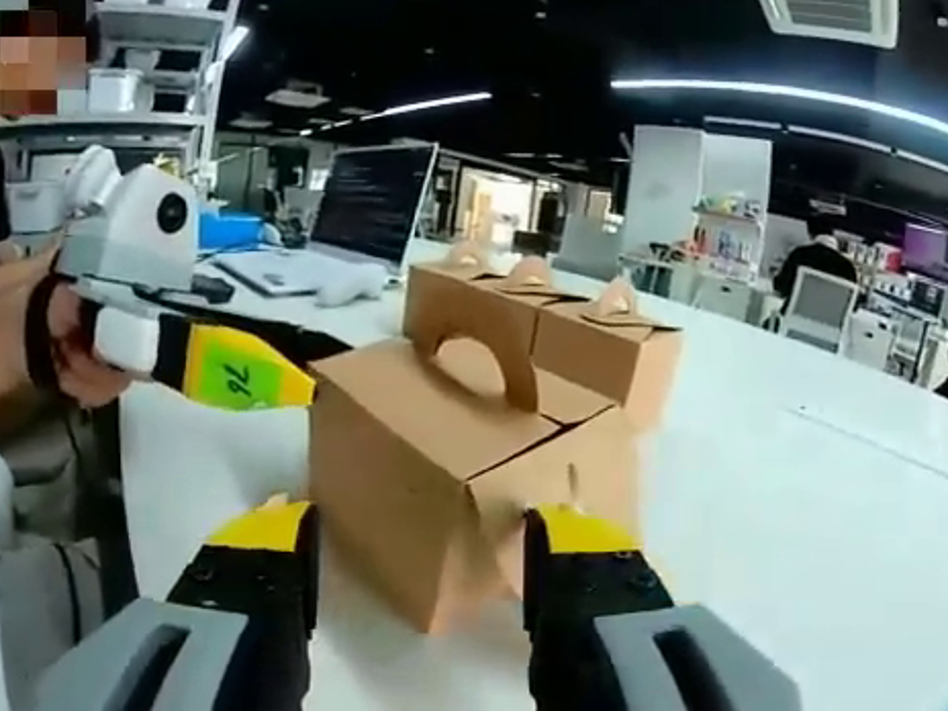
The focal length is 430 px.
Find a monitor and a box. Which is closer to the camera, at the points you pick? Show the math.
Monitor: pixel (376, 188), depth ≈ 82.8 cm
Box: pixel (440, 430), depth ≈ 13.2 cm
Comparison: 13.2 < 82.8
Closer: box
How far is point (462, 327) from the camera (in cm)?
16.4
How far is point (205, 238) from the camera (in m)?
1.01
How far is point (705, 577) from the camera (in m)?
0.15
